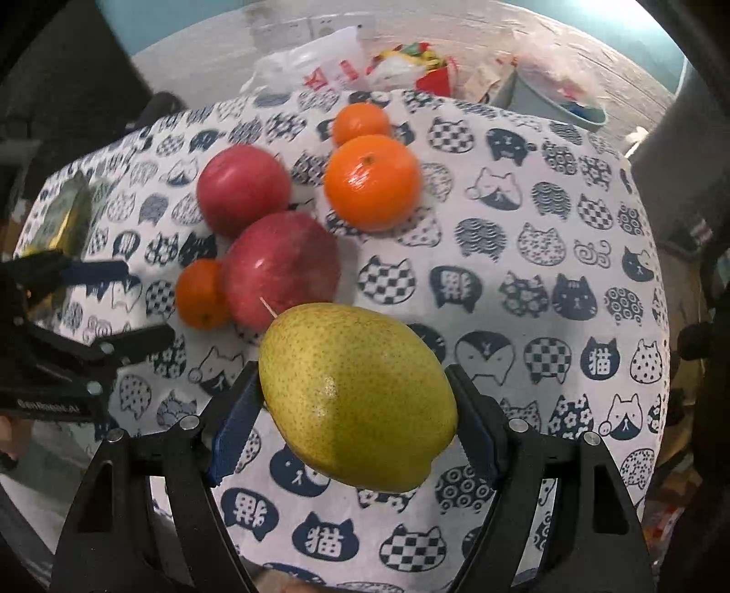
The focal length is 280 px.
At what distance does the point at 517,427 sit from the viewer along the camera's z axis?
69mm

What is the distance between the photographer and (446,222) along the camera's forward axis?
0.20 m

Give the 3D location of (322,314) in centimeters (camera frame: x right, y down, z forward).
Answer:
(-1.0, 0.6, 9.6)

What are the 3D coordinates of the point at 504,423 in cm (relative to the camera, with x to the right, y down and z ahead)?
(4.7, 4.0, 7.2)

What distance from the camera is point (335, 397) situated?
7.9cm

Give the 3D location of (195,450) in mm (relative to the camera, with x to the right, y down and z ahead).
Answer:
(-46, 46, 64)

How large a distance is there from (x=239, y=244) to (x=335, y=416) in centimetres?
10.5

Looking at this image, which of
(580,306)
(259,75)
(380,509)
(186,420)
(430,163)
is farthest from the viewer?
(259,75)

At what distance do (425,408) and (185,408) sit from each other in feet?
0.57

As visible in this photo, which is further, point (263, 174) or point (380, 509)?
point (263, 174)

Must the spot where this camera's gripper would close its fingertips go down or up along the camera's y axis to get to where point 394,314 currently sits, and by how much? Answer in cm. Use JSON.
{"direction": "up", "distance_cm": 2.4}

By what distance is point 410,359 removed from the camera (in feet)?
0.29

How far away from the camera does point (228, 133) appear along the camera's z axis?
23.7cm

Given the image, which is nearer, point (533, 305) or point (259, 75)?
point (533, 305)

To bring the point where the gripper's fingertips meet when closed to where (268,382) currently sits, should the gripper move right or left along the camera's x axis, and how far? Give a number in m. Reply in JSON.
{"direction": "left", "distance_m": 0.030}

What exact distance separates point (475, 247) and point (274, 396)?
168 millimetres

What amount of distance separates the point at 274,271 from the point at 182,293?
0.07 metres

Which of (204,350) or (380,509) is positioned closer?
(380,509)

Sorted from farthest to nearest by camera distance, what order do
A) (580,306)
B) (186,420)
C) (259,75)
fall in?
1. (259,75)
2. (580,306)
3. (186,420)

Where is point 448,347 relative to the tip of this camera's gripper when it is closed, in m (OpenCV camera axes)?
(0.059, -0.003, 0.041)

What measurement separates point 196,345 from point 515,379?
22.5 cm

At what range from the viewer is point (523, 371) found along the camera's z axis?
15.6 cm

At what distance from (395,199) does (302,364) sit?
0.12 m

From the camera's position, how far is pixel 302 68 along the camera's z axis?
1.582ft

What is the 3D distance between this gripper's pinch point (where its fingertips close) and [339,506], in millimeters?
86

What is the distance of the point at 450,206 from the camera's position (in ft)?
0.65

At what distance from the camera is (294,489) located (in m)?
0.14
